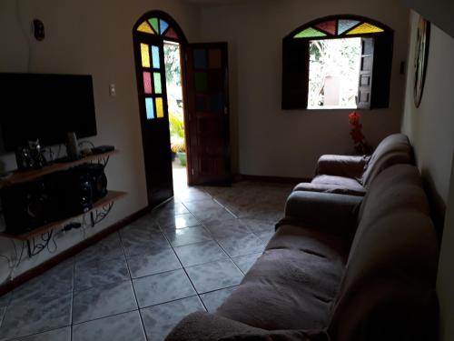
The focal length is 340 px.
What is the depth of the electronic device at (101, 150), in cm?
300.8
